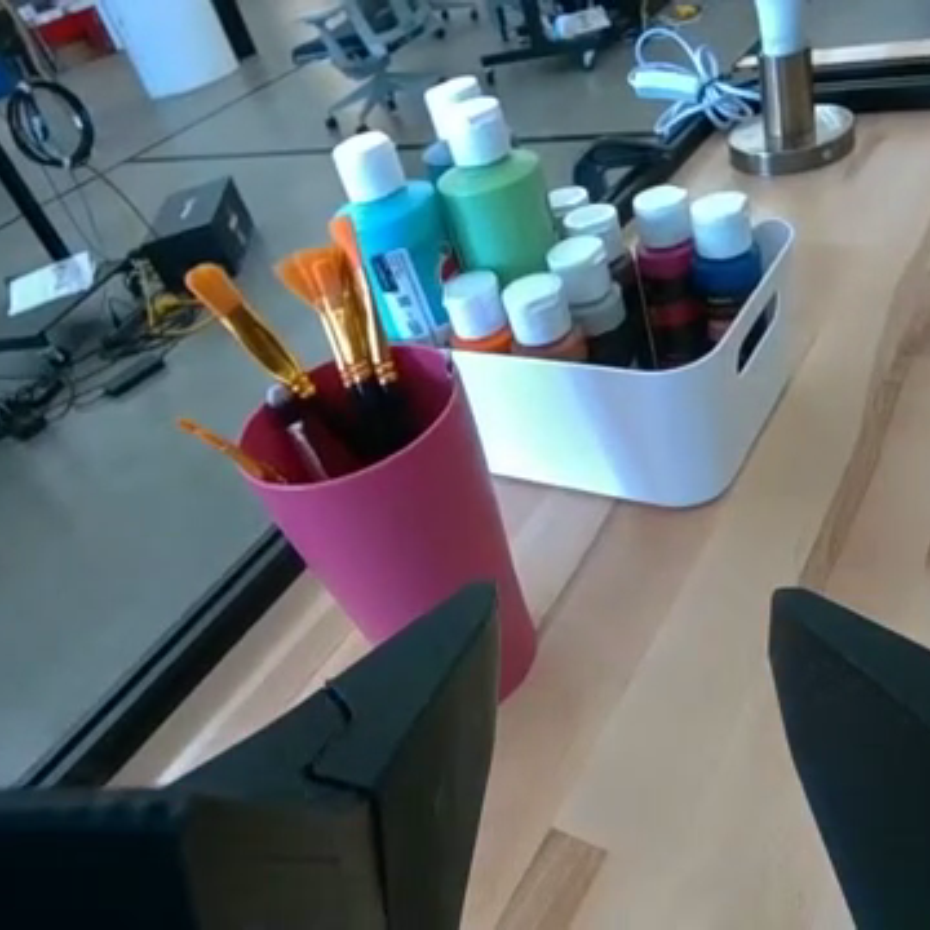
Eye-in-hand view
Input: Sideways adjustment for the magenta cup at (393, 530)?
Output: Just about 6.2 cm to the left.
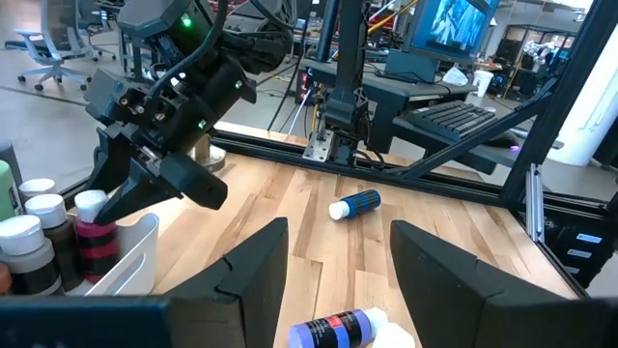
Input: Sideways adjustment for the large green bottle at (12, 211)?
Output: Just about 26.4 cm to the left.
